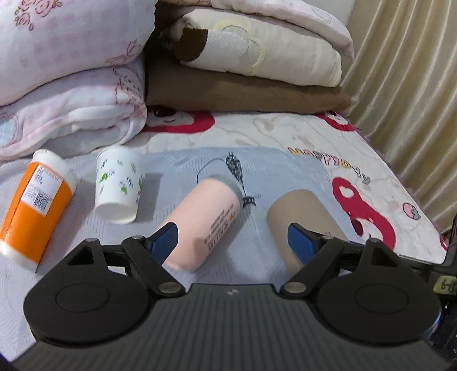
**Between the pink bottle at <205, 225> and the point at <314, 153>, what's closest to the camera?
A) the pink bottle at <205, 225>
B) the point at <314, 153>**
A

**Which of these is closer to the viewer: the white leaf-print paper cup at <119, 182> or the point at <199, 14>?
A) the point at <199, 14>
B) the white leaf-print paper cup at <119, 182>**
B

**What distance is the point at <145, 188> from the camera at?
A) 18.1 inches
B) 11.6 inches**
B

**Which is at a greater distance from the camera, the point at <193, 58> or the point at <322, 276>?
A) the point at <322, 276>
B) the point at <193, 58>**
B

